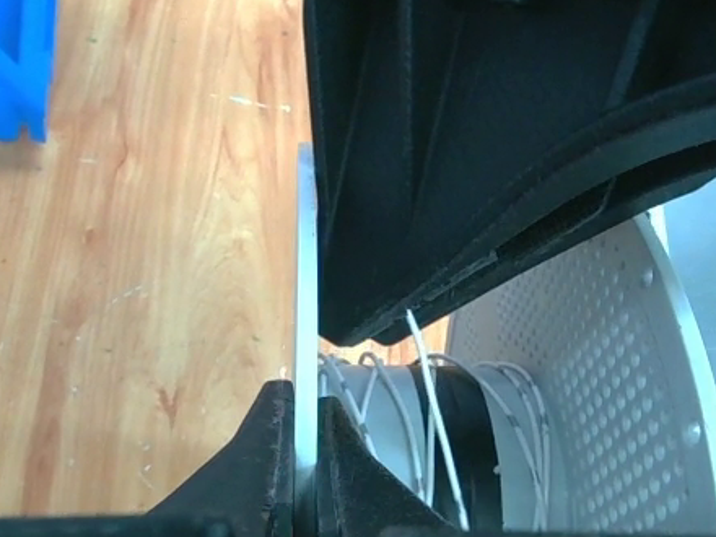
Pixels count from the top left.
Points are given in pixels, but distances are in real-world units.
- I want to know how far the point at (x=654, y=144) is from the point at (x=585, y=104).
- 0.018 m
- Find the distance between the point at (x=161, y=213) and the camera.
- 0.434 m
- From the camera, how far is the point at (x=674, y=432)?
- 0.119 m
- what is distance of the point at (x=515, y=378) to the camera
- 0.175 m
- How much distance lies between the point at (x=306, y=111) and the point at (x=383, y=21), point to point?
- 0.377 m
